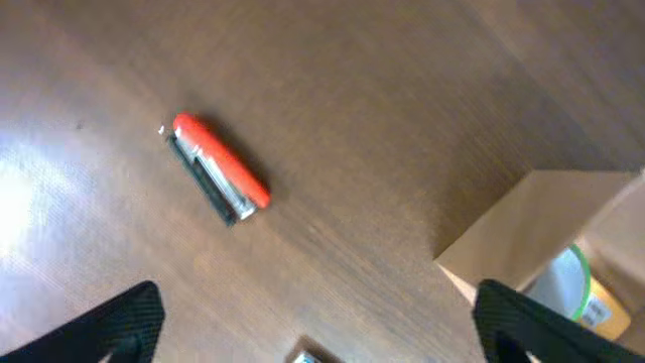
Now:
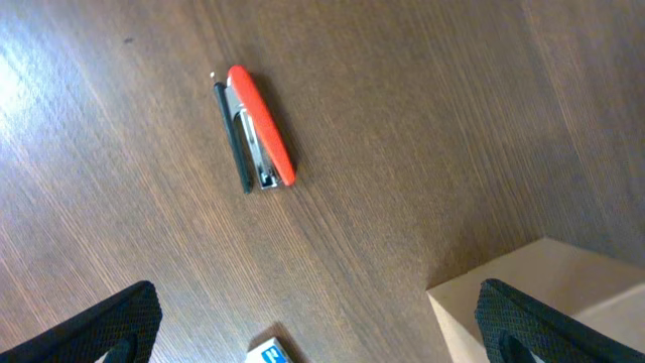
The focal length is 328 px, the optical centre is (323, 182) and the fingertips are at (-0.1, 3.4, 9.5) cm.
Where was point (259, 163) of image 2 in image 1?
[232, 195]
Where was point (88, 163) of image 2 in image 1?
[81, 246]
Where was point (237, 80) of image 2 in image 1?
[185, 126]
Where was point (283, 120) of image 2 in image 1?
[241, 148]
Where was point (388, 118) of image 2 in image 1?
[338, 111]
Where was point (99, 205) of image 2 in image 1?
[104, 281]
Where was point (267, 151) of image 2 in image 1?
[236, 182]
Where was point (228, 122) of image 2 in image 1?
[189, 168]
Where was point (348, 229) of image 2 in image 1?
[338, 227]
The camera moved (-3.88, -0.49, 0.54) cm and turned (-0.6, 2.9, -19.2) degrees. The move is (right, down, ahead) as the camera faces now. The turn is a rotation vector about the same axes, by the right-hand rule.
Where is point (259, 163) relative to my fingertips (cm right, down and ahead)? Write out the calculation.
Same point in image 1: (232, 195)
Lens distortion: small
With the camera's turn undone = (232, 195) rotated by (0.6, -2.9, 19.2) degrees = (216, 158)
Parallax in x = 216 - 259 = -43 px
Pixels from centre = 216 - 323 = -107 px
Depth = (focal length * move right - pixels from centre * move ahead) / parallax = (328 * (-3.88) - (-107) * 0.54) / (-43) = (-1272.64 - (-57.78)) / (-43) = -1214.86 / (-43) = 28.3 cm
Right of the camera = (x - centre x) * depth / focal length = (259 - 323) * 28.3 / 328 = -5.5 cm
Down from the camera = (y - centre y) * depth / focal length = (163 - 182) * 28.3 / 328 = -1.6 cm
From the fingertips = (right, down, depth) - fingertips = (-5.5, -1.6, 28.3) - (-0.1, 3.4, 9.5) = (-5.4, -5.0, 18.8) cm
Is that point where the fingertips would close? no
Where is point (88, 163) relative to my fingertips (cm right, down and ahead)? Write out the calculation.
Same point in image 1: (81, 246)
Lens distortion: small
With the camera's turn undone = (81, 246) rotated by (0.6, -2.9, 19.2) degrees = (47, 156)
Parallax in x = 47 - 88 = -41 px
Pixels from centre = 47 - 323 = -276 px
Depth = (focal length * move right - pixels from centre * move ahead) / parallax = (328 * (-3.88) - (-276) * 0.54) / (-41) = (-1272.64 - (-149.04)) / (-41) = -1123.6 / (-41) = 27.4 cm
Right of the camera ~ -19.9 cm
Down from the camera ~ -1.6 cm
From the fingertips = (right, down, depth) - fingertips = (-19.9, -1.6, 27.4) - (-0.1, 3.4, 9.5) = (-19.8, -5.0, 17.9) cm
Is that point where the fingertips would close? no
